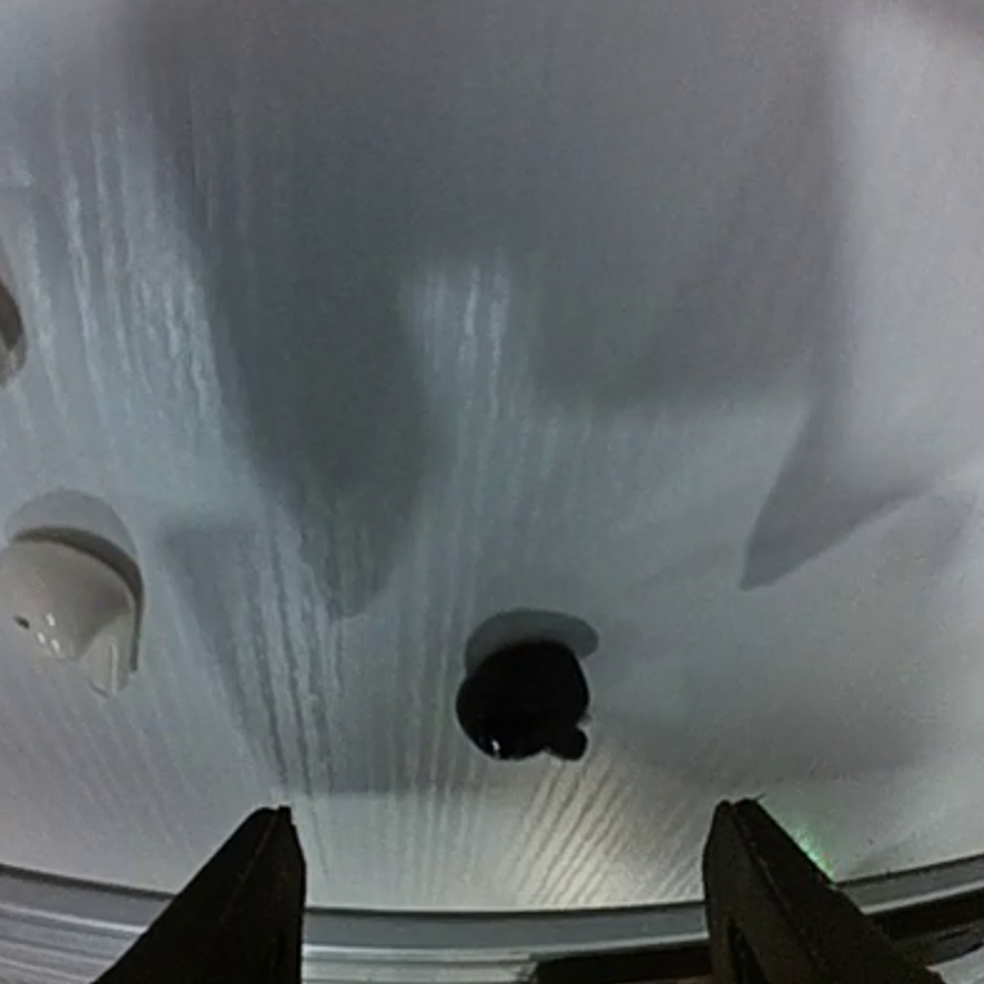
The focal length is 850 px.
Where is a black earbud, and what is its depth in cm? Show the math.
Position in the image: (526, 698)
Endpoints: (459, 697), (589, 702)
Span in the image = √((589 − 459)² + (702 − 697)²) = 130 px
Real span ≈ 1.8 cm
Distance = focal length × real span ÷ span in the image = 850 × 1.8 ÷ 130 = 11.8 cm
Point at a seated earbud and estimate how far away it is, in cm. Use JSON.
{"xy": [68, 589], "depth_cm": 9.3}
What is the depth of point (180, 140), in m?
0.069
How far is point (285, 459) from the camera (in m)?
0.092
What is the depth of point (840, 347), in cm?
8.7
